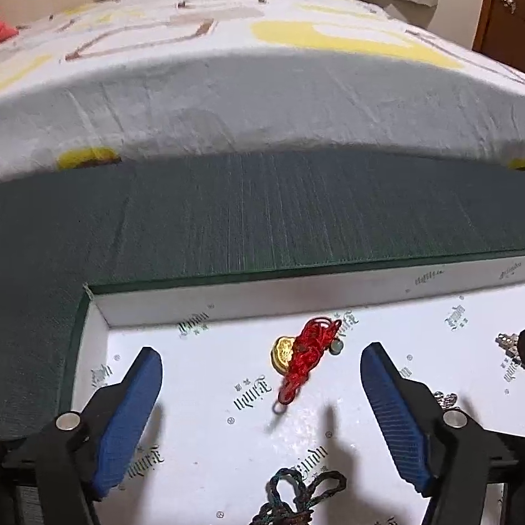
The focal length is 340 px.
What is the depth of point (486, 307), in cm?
18.2
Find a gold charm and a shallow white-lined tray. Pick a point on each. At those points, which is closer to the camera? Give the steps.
Gold charm: pixel (280, 355), depth ≈ 16.2 cm
Shallow white-lined tray: pixel (212, 445), depth ≈ 13.4 cm
Compare the depths: 13.4 < 16.2
Answer: shallow white-lined tray
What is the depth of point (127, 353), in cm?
16.1
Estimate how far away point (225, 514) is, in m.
0.114
